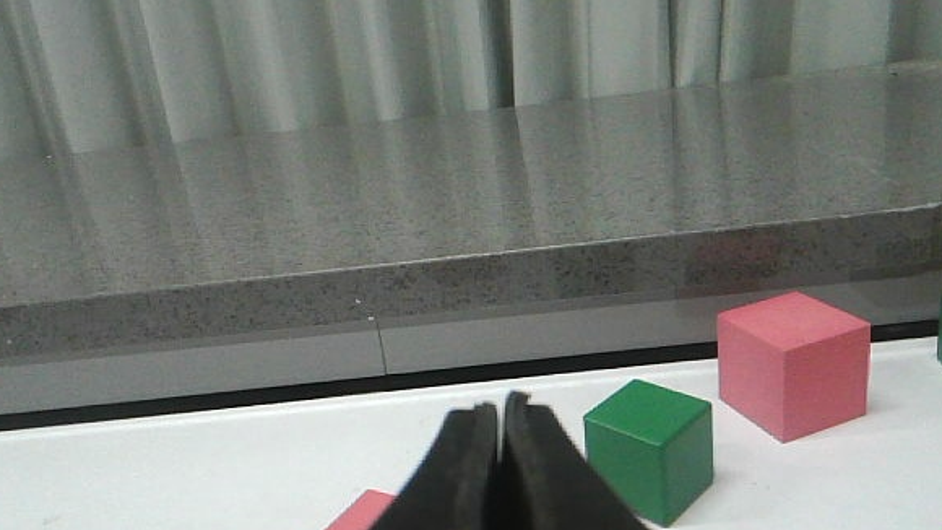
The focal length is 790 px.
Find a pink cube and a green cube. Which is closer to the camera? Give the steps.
Pink cube: pixel (791, 350), depth ≈ 43.8 cm
Green cube: pixel (647, 433), depth ≈ 39.7 cm
Compare the depths: 39.7 < 43.8
Answer: green cube
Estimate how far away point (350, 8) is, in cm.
112.8
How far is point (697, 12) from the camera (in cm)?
110.1
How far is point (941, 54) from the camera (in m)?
1.139
